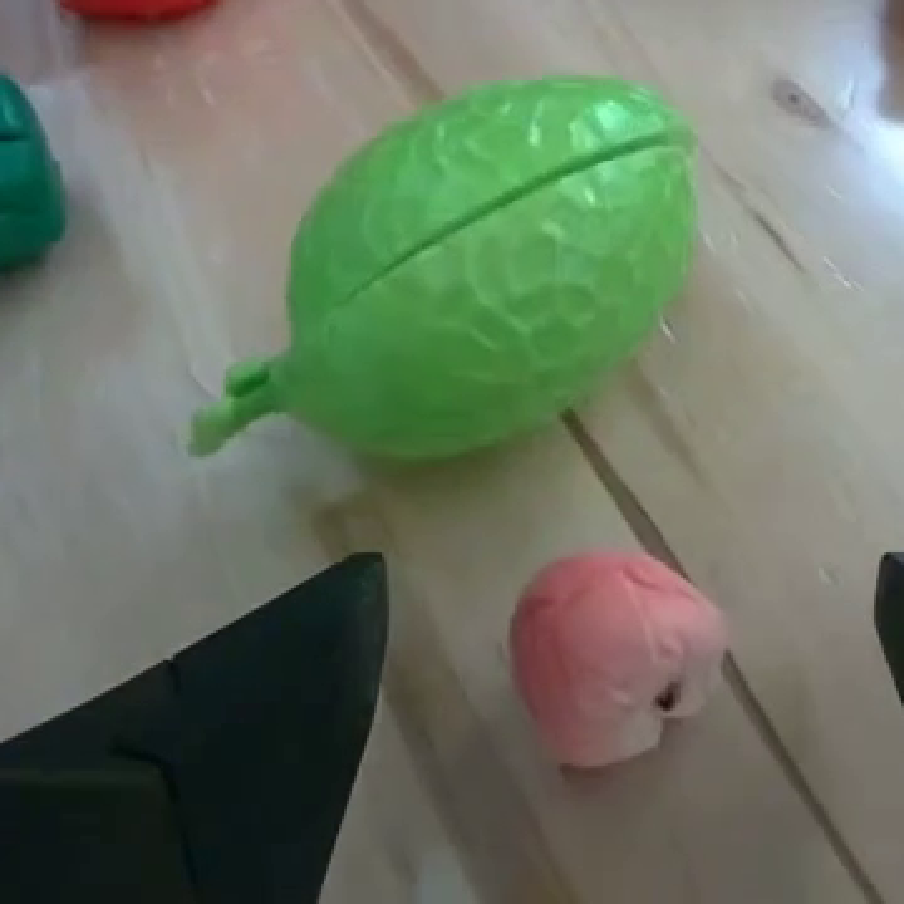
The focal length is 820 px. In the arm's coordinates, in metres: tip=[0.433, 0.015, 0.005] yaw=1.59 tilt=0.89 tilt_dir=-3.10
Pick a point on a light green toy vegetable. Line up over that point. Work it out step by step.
Light green toy vegetable: pixel (495, 239)
Spot straight below the gripper: (657, 590)
Gap right in the picture ~ -0.020 m
Gap up in the picture ~ 0.034 m
Picture right, in the arm's axes = (cos(yaw), sin(yaw)) = (cos(1.59), sin(1.59)) = (-0.019, 1.000)
Picture up, in the arm's axes = (-sin(yaw), cos(yaw)) = (-1.000, -0.019)
Move = gap right * picture right + gap up * picture up = -0.020 * (-0.019, 1.000) + 0.034 * (-1.000, -0.019) = (-0.034, -0.021) m
Target = tip + move = (0.433, 0.015) + (-0.034, -0.021) = (0.399, -0.006) m
Length of the move = sqrt((-0.034)**2 + (-0.021)**2) = 0.040 m
Lined up before moving (within 0.02 m)? 0.040 >= 0.02, so no
